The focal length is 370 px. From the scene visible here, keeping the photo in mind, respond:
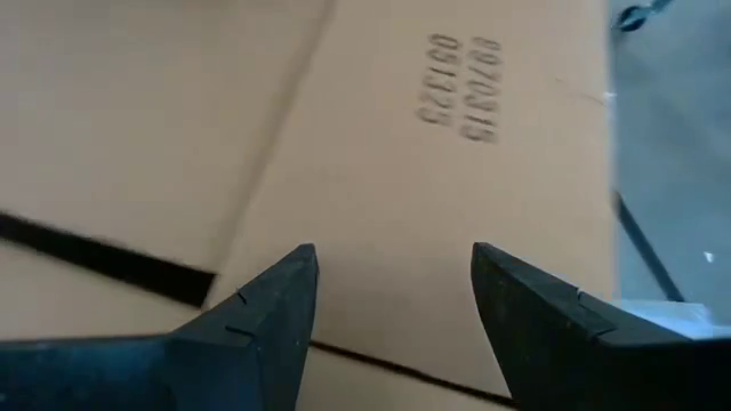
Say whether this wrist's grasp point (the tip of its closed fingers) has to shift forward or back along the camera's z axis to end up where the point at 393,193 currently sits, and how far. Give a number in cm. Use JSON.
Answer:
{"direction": "forward", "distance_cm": 2.8}

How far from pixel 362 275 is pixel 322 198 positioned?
0.031m

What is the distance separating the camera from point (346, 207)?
13.2cm

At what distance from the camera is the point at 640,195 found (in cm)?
157.0

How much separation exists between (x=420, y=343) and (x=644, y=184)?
1.912m

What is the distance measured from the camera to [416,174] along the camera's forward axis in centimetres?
14.2

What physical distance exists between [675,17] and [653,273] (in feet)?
5.387

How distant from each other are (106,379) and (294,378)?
0.053 metres

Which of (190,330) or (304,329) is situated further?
(304,329)

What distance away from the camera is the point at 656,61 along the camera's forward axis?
1.938 meters

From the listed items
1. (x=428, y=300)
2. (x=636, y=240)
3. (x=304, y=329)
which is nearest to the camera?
(x=304, y=329)

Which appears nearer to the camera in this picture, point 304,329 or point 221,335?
point 221,335

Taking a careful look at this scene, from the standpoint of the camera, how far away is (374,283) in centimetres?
12.3

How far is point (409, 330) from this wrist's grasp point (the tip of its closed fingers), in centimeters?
2.4

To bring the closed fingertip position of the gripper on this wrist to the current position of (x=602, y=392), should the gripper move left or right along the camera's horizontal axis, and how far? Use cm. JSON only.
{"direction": "right", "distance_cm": 2.7}

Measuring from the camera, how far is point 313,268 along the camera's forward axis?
97mm

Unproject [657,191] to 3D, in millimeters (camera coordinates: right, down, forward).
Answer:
(1270, -68, 1600)

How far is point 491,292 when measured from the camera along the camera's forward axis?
0.309 feet

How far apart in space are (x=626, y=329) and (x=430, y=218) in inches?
3.06

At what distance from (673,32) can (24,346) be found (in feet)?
9.381

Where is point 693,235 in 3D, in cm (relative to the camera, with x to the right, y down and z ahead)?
(138.4, 12.2, 154.9)

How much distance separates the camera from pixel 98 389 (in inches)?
1.41

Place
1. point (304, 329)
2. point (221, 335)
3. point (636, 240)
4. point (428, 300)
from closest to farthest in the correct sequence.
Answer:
point (221, 335) → point (304, 329) → point (428, 300) → point (636, 240)

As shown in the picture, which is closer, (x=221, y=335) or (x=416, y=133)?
(x=221, y=335)

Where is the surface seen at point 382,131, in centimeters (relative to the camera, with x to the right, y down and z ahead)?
(0.6, -3.0, 14.7)

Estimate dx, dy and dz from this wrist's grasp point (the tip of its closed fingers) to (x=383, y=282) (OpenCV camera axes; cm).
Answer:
(-0.5, 0.7, 1.4)

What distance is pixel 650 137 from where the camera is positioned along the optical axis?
5.635 feet
